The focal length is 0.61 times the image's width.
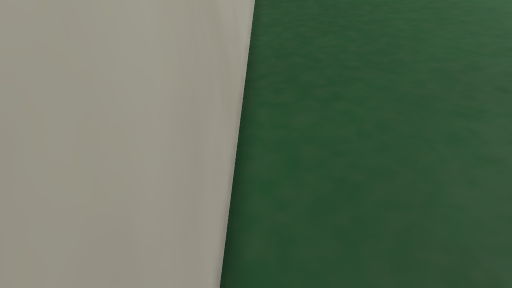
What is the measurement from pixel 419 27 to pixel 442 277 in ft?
3.125

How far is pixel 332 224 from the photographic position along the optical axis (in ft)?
1.474

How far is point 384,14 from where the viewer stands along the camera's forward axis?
123.5 centimetres

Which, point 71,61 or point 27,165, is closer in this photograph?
point 27,165

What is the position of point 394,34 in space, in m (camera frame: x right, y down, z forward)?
(0.458, -0.362, 1.042)

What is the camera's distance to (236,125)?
0.647m

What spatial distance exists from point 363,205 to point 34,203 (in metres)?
0.435

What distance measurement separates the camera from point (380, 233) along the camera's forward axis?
1.404 feet

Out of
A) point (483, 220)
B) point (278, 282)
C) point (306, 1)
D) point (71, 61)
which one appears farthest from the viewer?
point (306, 1)

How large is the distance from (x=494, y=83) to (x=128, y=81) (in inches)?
32.02

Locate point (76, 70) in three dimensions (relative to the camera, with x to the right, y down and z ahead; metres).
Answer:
(-0.083, -0.034, 0.146)

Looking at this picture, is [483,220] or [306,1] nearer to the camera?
[483,220]

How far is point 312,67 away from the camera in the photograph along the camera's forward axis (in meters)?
0.902

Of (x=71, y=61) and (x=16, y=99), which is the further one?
(x=71, y=61)

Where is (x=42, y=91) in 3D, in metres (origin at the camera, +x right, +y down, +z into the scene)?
(-0.084, -0.021, 0.124)

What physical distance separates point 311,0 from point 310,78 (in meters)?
0.906

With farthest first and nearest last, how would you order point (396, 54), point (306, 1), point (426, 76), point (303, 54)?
point (306, 1), point (303, 54), point (396, 54), point (426, 76)

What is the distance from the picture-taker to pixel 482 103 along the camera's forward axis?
25.75 inches

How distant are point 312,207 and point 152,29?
34.3 centimetres

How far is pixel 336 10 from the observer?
1.362 m

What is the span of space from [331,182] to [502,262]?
0.770 ft

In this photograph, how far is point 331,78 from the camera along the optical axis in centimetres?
83.0

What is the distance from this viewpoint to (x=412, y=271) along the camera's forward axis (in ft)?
1.246
